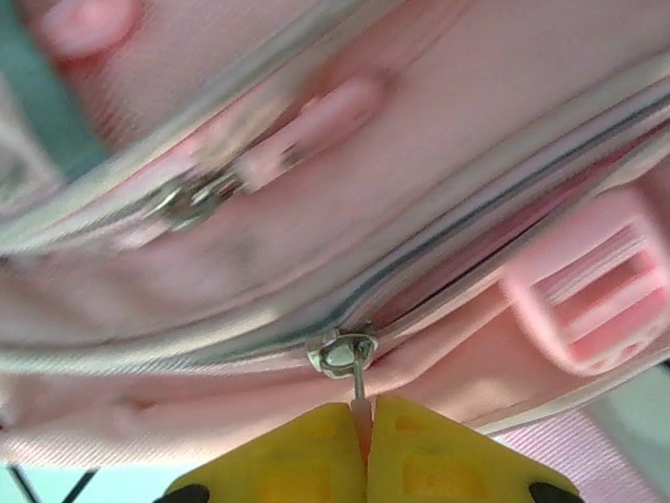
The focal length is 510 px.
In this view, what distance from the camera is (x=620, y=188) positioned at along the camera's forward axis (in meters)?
0.107

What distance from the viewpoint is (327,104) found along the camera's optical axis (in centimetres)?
11.9

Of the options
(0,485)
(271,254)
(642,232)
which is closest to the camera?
(642,232)

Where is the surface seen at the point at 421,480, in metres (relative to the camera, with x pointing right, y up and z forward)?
(0.012, -0.031, 0.070)

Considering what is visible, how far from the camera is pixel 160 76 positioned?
5.35 inches

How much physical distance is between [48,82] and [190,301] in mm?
76

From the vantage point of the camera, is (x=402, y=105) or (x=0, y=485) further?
(x=0, y=485)

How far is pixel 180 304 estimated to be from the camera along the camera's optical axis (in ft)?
0.413

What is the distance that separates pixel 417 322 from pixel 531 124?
0.050m

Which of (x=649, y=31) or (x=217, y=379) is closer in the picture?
(x=649, y=31)

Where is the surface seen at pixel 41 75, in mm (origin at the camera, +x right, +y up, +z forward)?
(-82, 49, 143)

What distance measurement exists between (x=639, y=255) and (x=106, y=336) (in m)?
0.125

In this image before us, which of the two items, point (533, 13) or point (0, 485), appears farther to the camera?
point (0, 485)

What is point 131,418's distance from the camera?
137mm

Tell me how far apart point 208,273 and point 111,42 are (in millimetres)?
72

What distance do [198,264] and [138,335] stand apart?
0.073 ft

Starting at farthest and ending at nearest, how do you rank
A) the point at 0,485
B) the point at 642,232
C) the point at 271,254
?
the point at 0,485 > the point at 271,254 > the point at 642,232

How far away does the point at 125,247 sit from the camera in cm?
13.2

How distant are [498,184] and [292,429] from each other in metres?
0.067

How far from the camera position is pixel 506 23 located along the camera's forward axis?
116 millimetres

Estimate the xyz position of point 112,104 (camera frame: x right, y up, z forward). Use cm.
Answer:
(-6.0, 4.0, 13.9)

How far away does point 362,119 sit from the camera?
120mm

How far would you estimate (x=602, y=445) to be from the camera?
14.5 centimetres
